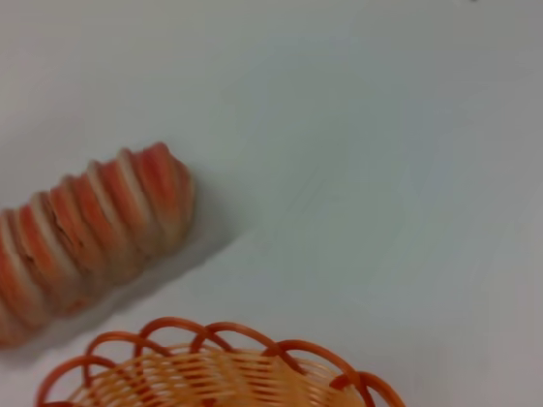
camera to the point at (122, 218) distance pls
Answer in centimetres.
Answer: 28.6
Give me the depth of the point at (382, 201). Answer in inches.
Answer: 11.9
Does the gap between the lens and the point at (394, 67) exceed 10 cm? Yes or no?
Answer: Yes.
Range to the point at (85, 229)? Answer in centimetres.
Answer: 28.4
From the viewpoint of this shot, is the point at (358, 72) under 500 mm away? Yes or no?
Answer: Yes.
